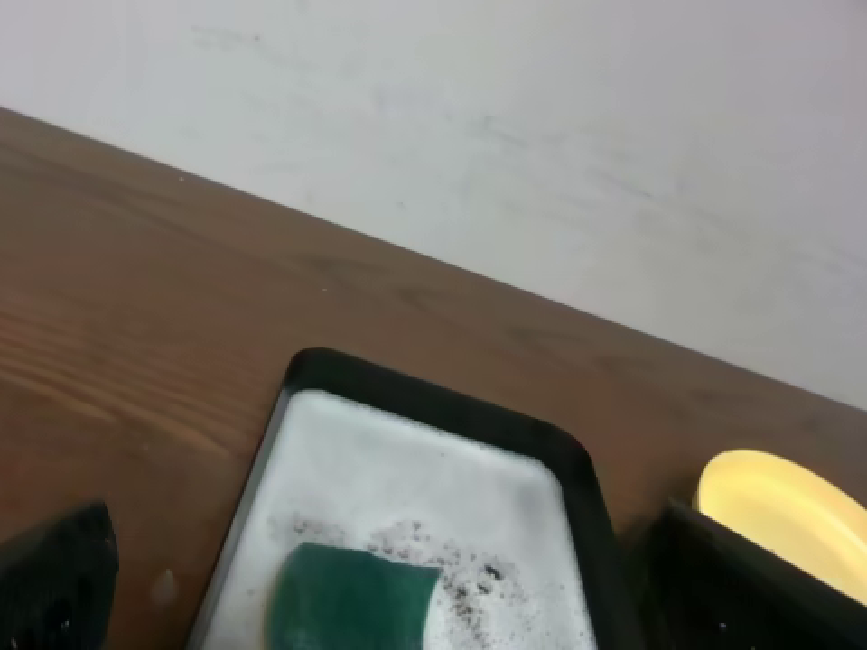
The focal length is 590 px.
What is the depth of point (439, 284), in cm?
56.9
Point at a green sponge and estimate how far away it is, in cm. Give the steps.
Location: (353, 598)
Opposite edges: (273, 596), (430, 596)
Size in pixels = 430 − 273 = 157 px
Real size ≈ 6.7 cm
Distance = focal length × real size / size in pixels = 590 × 6.7 / 157 = 25.2 cm
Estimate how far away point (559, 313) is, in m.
0.610
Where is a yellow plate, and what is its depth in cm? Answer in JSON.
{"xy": [763, 495], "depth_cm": 40.7}
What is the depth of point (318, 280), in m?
0.491
